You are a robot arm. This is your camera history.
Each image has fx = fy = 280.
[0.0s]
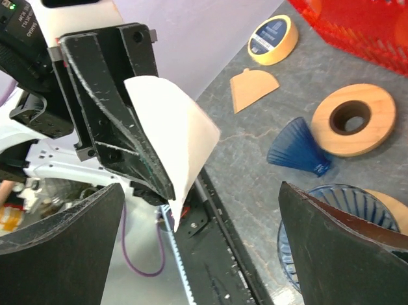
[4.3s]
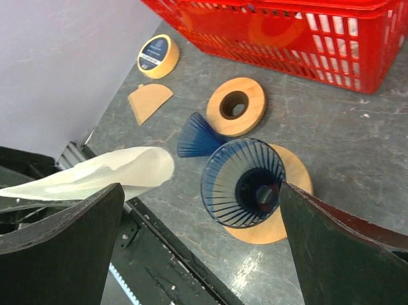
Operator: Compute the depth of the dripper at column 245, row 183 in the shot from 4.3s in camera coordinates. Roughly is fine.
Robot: The dripper at column 245, row 183 in the shot from 4.3s sits about 346 mm away.
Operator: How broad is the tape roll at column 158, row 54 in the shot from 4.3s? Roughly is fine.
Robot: Roughly 107 mm.
